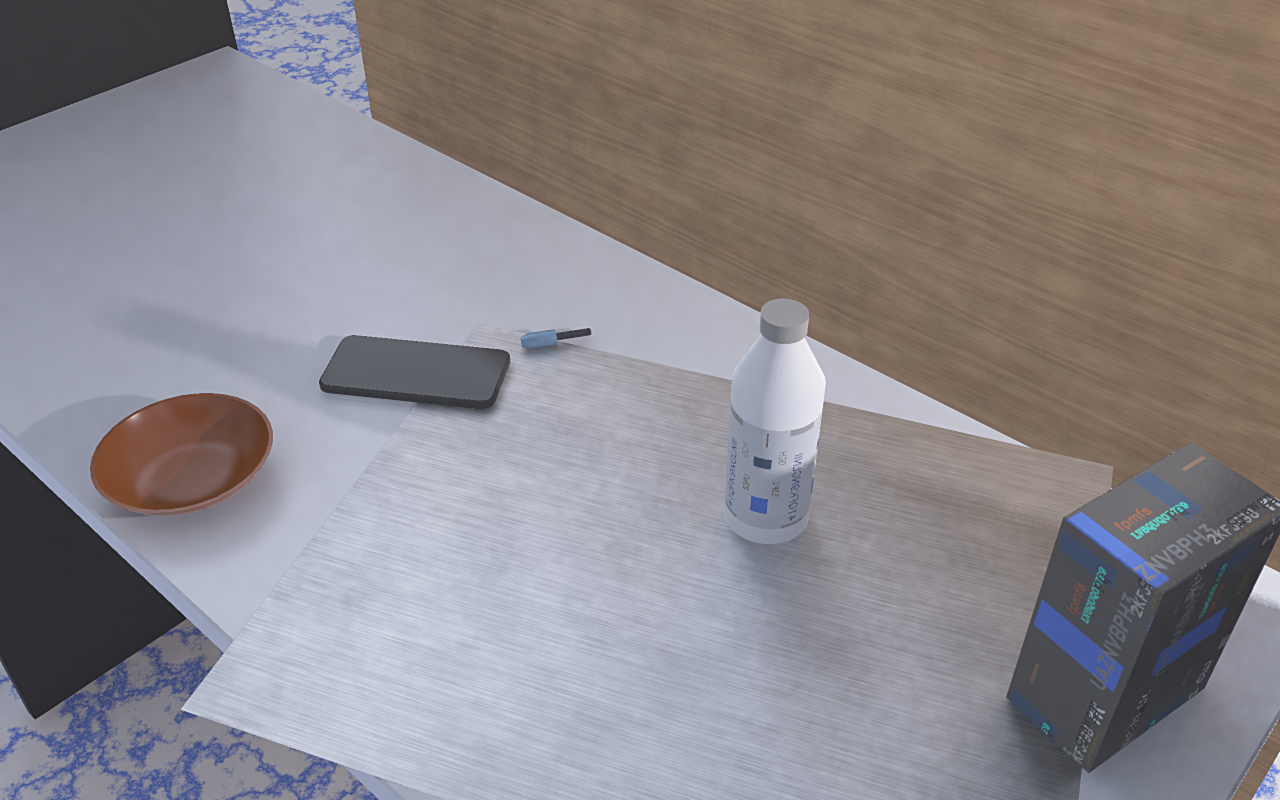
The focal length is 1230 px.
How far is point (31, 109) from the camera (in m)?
1.32
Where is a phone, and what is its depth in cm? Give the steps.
Pixel: (416, 371)
Edge pixels: (329, 363), (503, 380)
Size in the image = √((503 − 329)² + (380 − 363)²) = 175 px
True size ≈ 14.4 cm
Depth = focal length × true size ÷ size in the image = 1230 × 14.4 ÷ 175 = 101.2 cm
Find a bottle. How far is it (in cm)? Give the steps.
Pixel: (774, 429)
Edge pixels: (730, 417), (820, 424)
Size in the image = √((820 − 730)² + (424 − 417)²) = 90 px
True size ≈ 5.9 cm
Depth = focal length × true size ÷ size in the image = 1230 × 5.9 ÷ 90 = 80.6 cm
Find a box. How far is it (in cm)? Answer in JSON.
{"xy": [1141, 601], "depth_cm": 62.6}
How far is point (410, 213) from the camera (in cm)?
118.3
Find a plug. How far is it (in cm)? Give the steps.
Pixel: (550, 337)
Edge pixels: (521, 342), (590, 331)
Size in the image = √((590 − 521)² + (342 − 331)²) = 70 px
True size ≈ 5.9 cm
Depth = focal length × true size ÷ size in the image = 1230 × 5.9 ÷ 70 = 103.7 cm
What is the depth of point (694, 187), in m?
1.33
